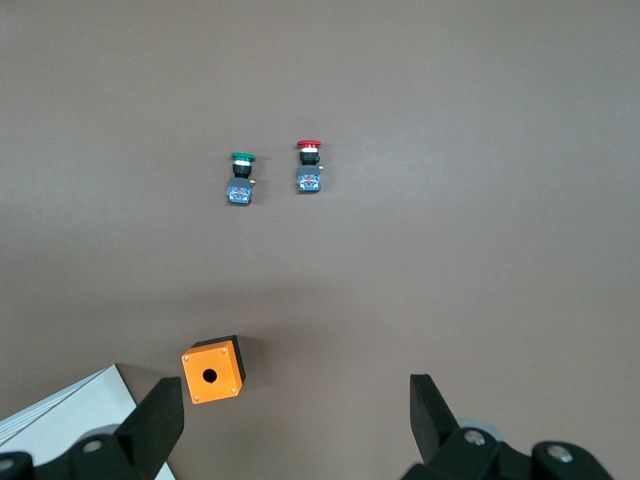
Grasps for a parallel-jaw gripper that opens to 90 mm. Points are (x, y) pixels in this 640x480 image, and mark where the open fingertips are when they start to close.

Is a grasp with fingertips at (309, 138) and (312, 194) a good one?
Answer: Yes

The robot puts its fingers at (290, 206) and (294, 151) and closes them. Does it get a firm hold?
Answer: No

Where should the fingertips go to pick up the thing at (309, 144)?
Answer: [[292, 166], [326, 166]]

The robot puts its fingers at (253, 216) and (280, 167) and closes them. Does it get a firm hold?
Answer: No

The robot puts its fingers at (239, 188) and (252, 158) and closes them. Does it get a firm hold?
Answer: No

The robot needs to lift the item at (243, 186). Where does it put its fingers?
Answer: [[226, 176], [261, 181]]

